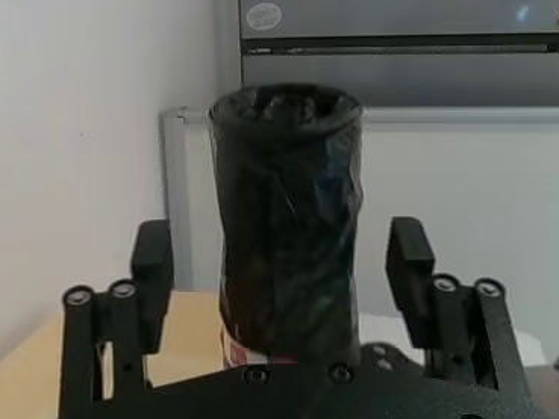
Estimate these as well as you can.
closest between pixel (x=332, y=49) and pixel (x=137, y=209) = pixel (x=137, y=209)
closest between pixel (x=437, y=124) and pixel (x=256, y=43) = pixel (x=437, y=124)
closest between pixel (x=191, y=336) and pixel (x=468, y=85) = pixel (x=191, y=336)
spatial distance pixel (x=256, y=43) to pixel (x=437, y=124) = 50.6 centimetres
depth at pixel (x=152, y=198) = 73.4 centimetres
pixel (x=137, y=209) → pixel (x=332, y=49) length = 55.1 centimetres
